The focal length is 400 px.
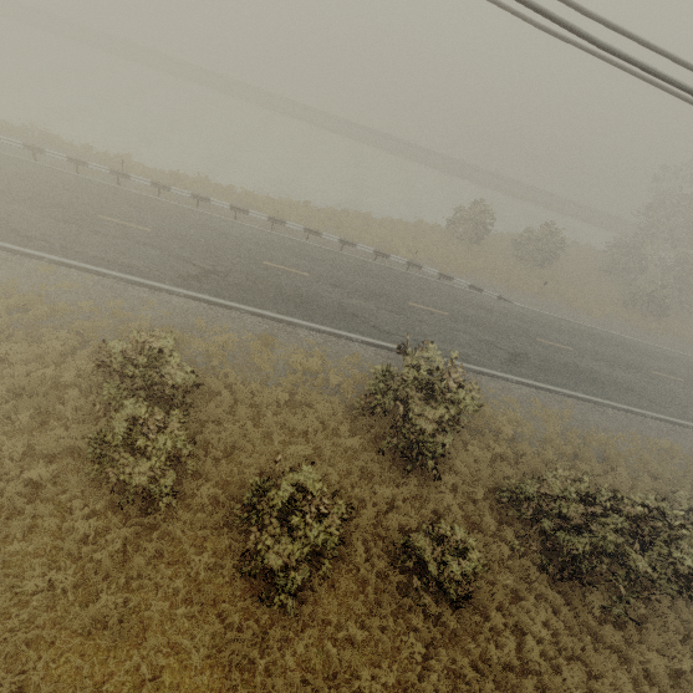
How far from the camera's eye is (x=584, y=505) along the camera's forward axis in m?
11.0

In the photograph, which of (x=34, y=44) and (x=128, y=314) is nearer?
(x=128, y=314)

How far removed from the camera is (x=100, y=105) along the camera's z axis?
97.5ft

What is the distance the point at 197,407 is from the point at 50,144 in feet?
64.9

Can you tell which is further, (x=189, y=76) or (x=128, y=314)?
(x=189, y=76)

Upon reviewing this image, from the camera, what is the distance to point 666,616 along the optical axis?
39.7 ft

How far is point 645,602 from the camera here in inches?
484

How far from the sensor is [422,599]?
367 inches

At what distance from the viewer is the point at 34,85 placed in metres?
28.5

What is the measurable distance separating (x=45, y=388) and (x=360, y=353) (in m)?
10.6

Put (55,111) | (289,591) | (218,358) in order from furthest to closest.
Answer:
(55,111), (218,358), (289,591)

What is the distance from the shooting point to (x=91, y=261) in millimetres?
14972

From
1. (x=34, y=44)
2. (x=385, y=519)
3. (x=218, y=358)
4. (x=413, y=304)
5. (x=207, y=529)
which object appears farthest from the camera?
(x=34, y=44)

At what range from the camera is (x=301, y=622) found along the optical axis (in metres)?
8.56

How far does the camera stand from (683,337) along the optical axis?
2923 cm

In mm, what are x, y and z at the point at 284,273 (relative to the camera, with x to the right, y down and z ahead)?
(-2967, -3469, 18560)

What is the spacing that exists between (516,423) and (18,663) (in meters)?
15.8

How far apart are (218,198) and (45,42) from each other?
3436 cm

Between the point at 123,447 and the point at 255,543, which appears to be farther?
the point at 123,447

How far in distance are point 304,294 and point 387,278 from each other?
18.7 feet
